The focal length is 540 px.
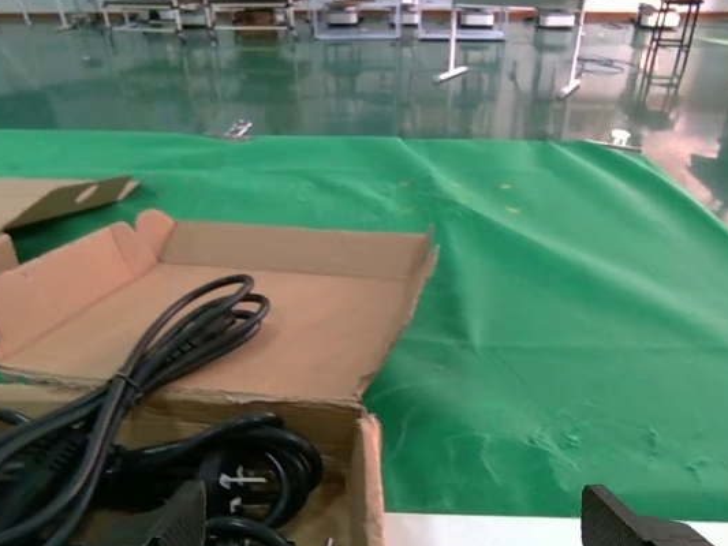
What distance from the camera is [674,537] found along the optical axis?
0.11 metres

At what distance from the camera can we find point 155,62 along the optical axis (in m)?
4.39

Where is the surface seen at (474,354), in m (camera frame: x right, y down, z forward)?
(0.073, 0.054, 0.351)

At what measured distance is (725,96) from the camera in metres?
3.20

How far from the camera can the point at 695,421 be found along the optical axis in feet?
0.97

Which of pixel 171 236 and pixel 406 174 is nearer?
pixel 171 236

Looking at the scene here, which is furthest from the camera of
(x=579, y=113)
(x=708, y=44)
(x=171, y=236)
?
(x=708, y=44)

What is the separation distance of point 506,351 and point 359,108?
3122 millimetres

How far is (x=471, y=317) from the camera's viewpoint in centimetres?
38.7

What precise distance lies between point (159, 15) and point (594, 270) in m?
5.75

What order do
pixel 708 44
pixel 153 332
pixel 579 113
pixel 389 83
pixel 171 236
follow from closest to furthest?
1. pixel 153 332
2. pixel 171 236
3. pixel 579 113
4. pixel 389 83
5. pixel 708 44

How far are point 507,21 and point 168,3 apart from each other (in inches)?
120.43

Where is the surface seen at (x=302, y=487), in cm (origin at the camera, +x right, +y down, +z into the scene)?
(-2.8, 10.0, 24.7)

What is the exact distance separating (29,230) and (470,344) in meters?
0.41

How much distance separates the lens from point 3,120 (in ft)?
10.96

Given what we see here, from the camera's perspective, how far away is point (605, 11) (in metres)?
4.44

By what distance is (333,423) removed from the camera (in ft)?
0.86

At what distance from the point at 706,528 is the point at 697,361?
13.0cm

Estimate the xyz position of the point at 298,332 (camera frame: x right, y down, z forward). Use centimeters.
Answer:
(-4.2, 3.8, 34.3)

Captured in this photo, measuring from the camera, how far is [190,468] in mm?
241

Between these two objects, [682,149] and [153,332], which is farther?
[682,149]

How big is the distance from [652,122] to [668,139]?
0.840 ft

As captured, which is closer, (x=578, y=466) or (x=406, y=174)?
(x=578, y=466)
